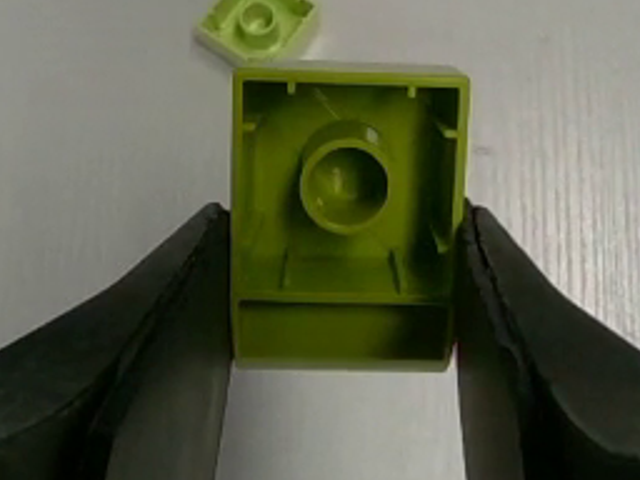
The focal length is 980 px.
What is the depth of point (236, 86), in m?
0.131
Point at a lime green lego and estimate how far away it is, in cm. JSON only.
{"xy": [346, 151], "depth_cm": 13.6}
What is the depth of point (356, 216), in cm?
13.4
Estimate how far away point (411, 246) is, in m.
0.139
